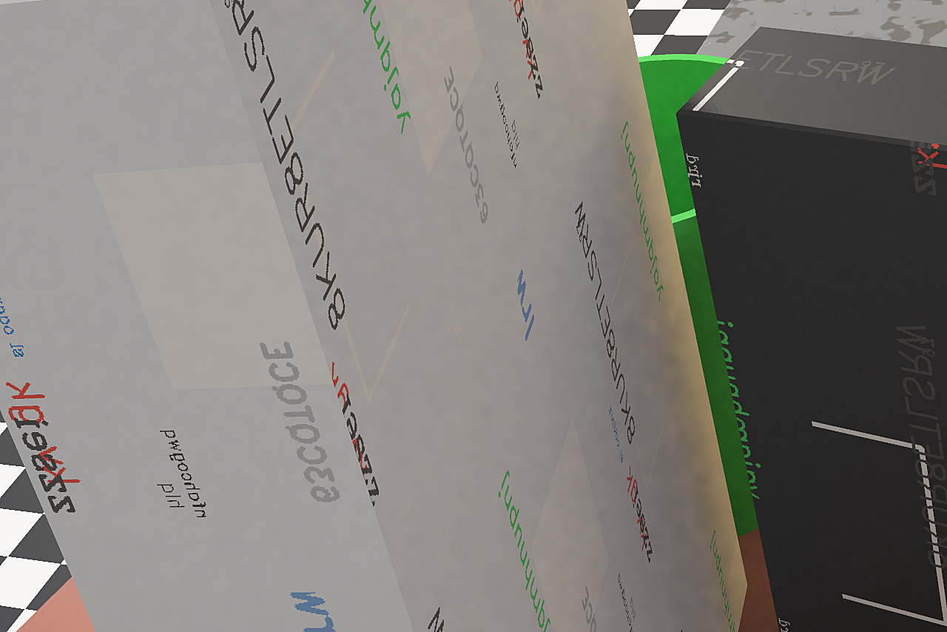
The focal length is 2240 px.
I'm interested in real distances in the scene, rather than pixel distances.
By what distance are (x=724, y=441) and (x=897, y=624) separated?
3.44 inches

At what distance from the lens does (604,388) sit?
0.47 meters

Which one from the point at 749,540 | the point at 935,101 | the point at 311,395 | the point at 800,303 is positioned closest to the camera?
the point at 311,395

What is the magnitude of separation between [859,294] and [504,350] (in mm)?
98

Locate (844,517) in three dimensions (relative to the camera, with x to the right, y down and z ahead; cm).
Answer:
(8.5, 4.6, 51.0)

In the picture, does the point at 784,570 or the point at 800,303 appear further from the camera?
the point at 784,570

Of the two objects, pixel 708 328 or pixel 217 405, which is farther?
pixel 708 328

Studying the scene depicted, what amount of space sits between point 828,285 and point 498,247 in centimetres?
9.6

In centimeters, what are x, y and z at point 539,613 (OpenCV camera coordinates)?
(1.2, 5.6, 41.8)

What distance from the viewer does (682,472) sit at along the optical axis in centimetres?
53.2

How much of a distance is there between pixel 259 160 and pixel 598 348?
17.2cm

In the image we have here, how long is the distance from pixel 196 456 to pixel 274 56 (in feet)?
0.22

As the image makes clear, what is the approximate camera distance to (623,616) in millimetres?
475

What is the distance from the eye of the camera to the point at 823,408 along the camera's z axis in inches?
19.39

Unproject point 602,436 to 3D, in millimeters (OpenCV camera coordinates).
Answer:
(27, 25, 466)

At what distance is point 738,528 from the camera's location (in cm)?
61.4

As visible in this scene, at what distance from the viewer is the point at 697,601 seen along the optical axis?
21.31 inches

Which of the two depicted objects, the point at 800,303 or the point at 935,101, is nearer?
the point at 935,101

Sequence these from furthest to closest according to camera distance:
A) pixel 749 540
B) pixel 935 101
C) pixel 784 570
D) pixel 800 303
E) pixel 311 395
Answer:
pixel 749 540 > pixel 784 570 > pixel 800 303 > pixel 935 101 > pixel 311 395

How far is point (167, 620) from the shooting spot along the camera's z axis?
1.201ft

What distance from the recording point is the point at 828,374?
486 millimetres

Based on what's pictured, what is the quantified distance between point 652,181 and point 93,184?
0.22m

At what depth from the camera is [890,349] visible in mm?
470
